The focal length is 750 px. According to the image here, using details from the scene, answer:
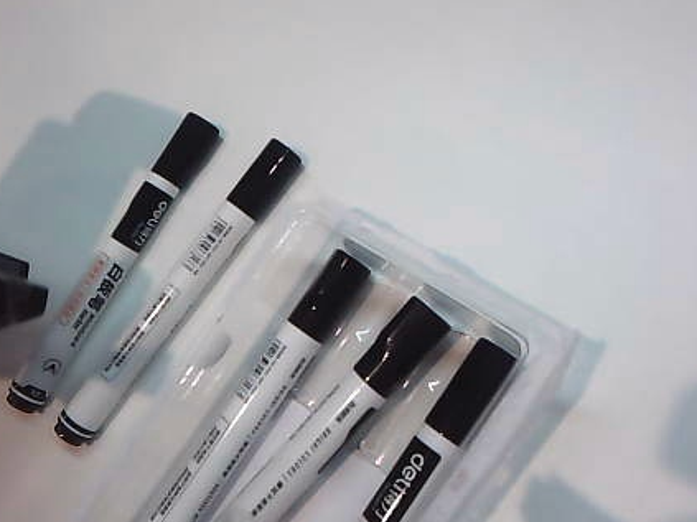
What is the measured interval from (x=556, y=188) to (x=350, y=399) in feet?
0.320

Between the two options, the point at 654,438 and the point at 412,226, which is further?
the point at 412,226

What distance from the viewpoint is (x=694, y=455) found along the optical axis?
210 millimetres

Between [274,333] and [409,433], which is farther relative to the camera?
[274,333]

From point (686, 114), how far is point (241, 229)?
15.8cm

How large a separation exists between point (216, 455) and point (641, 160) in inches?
6.60

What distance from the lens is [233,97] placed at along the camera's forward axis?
33.1 cm

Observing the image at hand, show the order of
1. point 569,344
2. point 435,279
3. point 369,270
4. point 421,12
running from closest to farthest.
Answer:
point 569,344 < point 435,279 < point 369,270 < point 421,12

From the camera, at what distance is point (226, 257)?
29.2cm

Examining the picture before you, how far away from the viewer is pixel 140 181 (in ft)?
1.103

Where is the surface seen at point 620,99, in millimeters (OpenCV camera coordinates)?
(90, -54, 255)

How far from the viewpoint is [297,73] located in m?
0.320

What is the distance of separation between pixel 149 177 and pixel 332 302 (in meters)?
0.112

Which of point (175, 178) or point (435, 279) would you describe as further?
point (175, 178)

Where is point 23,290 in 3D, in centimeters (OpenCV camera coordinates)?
(-11.4, 1.0, 25.7)

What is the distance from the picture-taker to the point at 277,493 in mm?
236

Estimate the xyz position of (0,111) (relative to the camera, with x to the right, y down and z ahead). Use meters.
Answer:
(-0.191, -0.082, 0.401)

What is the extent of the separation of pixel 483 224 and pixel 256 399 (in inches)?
3.83

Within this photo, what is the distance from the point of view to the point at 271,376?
0.825ft

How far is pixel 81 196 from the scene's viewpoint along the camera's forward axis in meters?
0.349

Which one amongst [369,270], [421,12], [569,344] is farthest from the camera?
[421,12]

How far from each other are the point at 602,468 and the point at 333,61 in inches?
7.42

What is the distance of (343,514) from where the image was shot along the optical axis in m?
0.231
